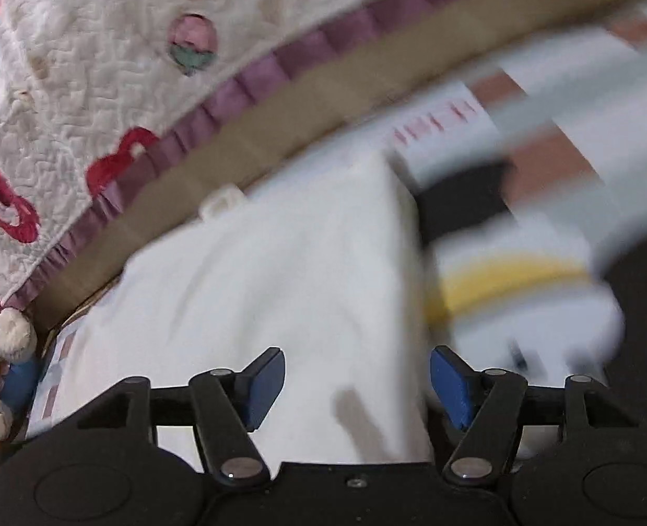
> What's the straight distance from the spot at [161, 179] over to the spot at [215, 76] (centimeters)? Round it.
Around 18 cm
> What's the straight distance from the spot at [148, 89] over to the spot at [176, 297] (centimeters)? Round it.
Around 26 cm
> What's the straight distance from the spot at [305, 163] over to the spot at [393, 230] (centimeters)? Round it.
Around 23 cm
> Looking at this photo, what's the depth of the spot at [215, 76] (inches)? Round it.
Around 16 in
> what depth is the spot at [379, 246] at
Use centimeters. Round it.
Around 25 cm
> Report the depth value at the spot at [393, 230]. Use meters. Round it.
Around 0.25 m
